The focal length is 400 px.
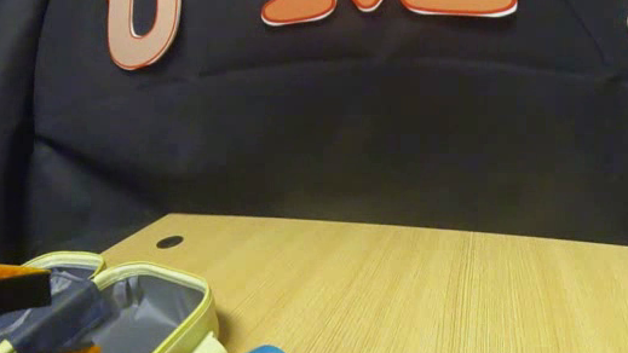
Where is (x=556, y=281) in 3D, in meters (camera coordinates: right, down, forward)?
(0.304, 0.136, 0.421)

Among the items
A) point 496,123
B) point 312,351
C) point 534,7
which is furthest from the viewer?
point 496,123

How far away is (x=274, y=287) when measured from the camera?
1.652 ft

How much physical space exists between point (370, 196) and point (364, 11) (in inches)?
13.09

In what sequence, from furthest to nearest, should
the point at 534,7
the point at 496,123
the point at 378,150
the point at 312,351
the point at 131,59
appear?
1. the point at 131,59
2. the point at 378,150
3. the point at 496,123
4. the point at 534,7
5. the point at 312,351

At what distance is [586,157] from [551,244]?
162 mm

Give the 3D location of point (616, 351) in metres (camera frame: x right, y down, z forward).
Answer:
(0.301, 0.181, 0.278)

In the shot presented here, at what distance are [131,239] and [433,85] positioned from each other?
2.124 feet

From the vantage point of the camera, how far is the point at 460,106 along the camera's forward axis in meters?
0.531

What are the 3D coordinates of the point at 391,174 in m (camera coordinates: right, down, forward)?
(0.119, -0.005, 0.617)

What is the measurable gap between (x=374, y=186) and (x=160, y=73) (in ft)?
1.548

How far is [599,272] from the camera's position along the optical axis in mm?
424

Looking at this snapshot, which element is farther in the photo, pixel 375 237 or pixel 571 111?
pixel 375 237

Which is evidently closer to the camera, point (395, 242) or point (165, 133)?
point (395, 242)

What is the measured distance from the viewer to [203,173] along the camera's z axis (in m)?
0.761

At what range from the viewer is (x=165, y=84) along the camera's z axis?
0.704 metres

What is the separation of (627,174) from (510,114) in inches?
7.90

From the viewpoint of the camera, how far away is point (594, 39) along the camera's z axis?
0.413m

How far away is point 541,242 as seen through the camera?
1.736ft

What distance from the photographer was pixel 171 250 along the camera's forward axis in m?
0.677

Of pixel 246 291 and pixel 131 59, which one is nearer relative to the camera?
pixel 246 291

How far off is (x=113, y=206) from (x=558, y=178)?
2.938 feet

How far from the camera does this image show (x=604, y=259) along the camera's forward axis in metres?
0.457
